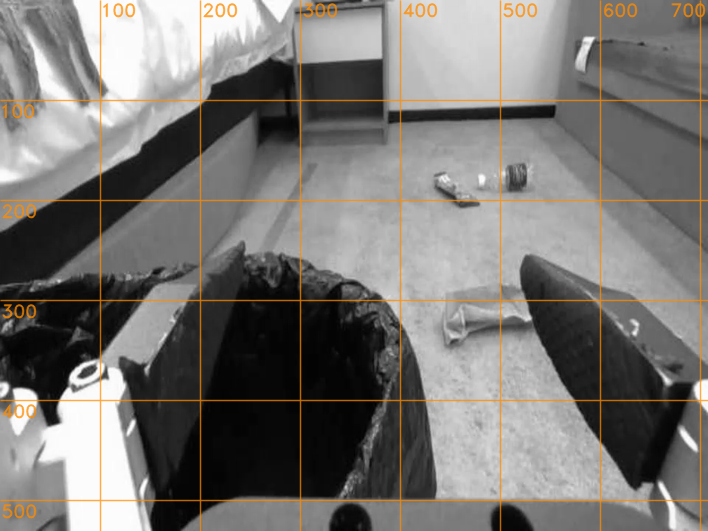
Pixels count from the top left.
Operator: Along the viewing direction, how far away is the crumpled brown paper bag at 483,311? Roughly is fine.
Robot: Roughly 0.67 m from the viewpoint.
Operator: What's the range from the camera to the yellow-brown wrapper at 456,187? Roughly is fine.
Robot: Maybe 1.18 m.
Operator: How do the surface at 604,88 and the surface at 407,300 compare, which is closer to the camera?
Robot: The surface at 407,300 is nearer.
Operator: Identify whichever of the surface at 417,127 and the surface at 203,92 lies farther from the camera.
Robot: The surface at 417,127.
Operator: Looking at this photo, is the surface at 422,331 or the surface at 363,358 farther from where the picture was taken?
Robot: The surface at 422,331 is further away.
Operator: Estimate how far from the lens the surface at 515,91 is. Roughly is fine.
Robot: 1.74 m or so.
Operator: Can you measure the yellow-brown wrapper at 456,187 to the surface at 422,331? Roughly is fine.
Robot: The distance is about 0.60 m.
